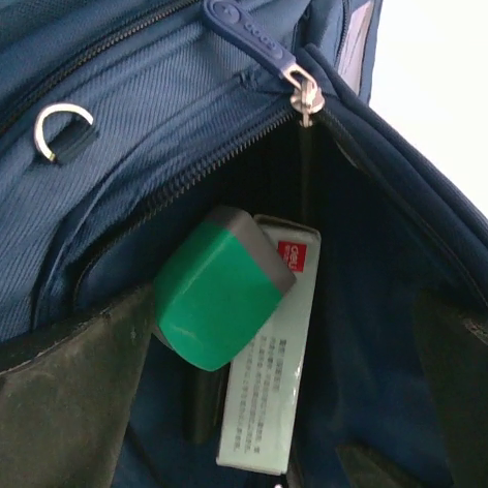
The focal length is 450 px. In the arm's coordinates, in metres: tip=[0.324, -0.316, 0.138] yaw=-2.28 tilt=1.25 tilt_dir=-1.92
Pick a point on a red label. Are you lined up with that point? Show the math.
Red label: at (291, 250)
Where the gripper would land if lowered vertically: (238, 288)
Offset right in the picture ≈ 0.030 m
Offset up in the picture ≈ -0.001 m
Picture right, in the arm's axes = (cos(yaw), sin(yaw)) = (cos(-2.28), sin(-2.28)) = (-0.651, -0.759)
Picture up, in the arm's axes = (-sin(yaw), cos(yaw)) = (0.759, -0.651)
Move = offset right × picture right + offset up × picture up = 0.030 × (-0.651, -0.759) + (-0.001) × (0.759, -0.651) = (-0.020, -0.022) m
New position = tip + move = (0.324, -0.316) + (-0.020, -0.022) = (0.304, -0.338) m
Length of the move = √((-0.020)² + (-0.022)²) = 0.030 m
Lined up (within 0.02 m)? 0.030 ≥ 0.02, so no
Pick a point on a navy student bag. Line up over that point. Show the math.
Navy student bag: at (74, 115)
Where the gripper would land if lowered vertically: (238, 288)
Offset right in the picture ≈ -0.028 m
Offset up in the picture ≈ 0.064 m
Picture right, in the arm's axes = (cos(yaw), sin(yaw)) = (cos(-2.28), sin(-2.28)) = (-0.651, -0.759)
Picture up, in the arm's axes = (-sin(yaw), cos(yaw)) = (0.759, -0.651)
Move = offset right × picture right + offset up × picture up = -0.028 × (-0.651, -0.759) + 0.064 × (0.759, -0.651) = (0.067, -0.020) m
New position = tip + move = (0.324, -0.316) + (0.067, -0.020) = (0.391, -0.336) m
Length of the move = √(0.067² + (-0.020)²) = 0.070 m
Lined up before moving (within 0.02 m)? 0.070 ≥ 0.02, so no
